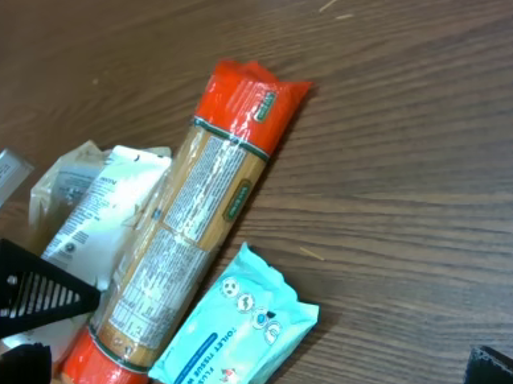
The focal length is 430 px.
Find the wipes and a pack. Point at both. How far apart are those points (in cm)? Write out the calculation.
Wipes: at (230, 346), depth ≈ 27.4 cm
Pack: at (187, 261), depth ≈ 31.4 cm
Offset across the image ≈ 6.0 cm
Depth offset = 31.4 - 27.4 = 4.0 cm
Straight-line distance = √(offset across the image² + depth offset²) = √(6.0² + 4.0²) = 7.2 cm
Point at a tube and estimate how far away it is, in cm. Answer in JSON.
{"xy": [118, 174], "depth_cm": 38.0}
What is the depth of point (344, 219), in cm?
29.1
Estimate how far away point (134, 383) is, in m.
0.314
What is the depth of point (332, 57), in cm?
33.6
